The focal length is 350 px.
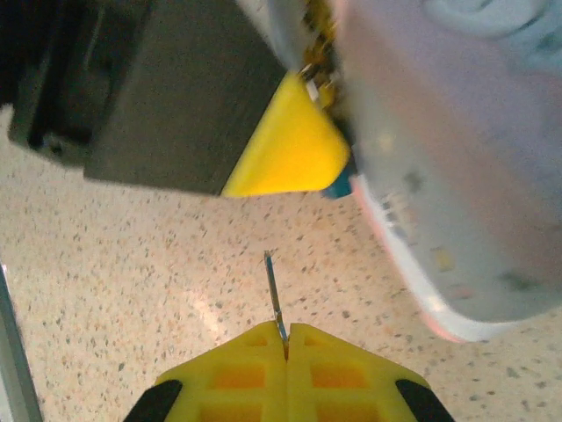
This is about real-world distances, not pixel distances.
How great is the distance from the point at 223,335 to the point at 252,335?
4.44 inches

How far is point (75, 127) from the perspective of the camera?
90mm

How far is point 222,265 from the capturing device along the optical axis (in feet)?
0.650

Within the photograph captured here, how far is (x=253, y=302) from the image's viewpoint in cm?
18.6

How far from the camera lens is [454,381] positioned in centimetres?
14.5

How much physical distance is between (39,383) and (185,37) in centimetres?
24.7

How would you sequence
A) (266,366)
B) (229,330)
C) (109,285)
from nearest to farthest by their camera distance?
(266,366), (229,330), (109,285)

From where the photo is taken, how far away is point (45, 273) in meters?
0.245

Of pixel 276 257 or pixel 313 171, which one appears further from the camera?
pixel 276 257

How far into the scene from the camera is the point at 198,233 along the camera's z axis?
210mm

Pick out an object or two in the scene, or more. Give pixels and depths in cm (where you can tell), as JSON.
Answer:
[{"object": "key", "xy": [275, 294]}, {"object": "padlock", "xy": [337, 187], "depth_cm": 11.3}]

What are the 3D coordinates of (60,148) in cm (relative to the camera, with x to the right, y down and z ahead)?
(-5.8, -1.7, 8.9)

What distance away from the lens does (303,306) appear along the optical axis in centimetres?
17.6

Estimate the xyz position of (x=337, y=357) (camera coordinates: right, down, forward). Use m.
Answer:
(0.012, 0.030, 0.072)

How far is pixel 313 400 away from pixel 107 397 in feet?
0.633

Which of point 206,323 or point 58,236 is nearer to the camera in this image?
point 206,323

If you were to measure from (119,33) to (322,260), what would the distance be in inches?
5.28

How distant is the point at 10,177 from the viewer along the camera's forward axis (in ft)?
0.956
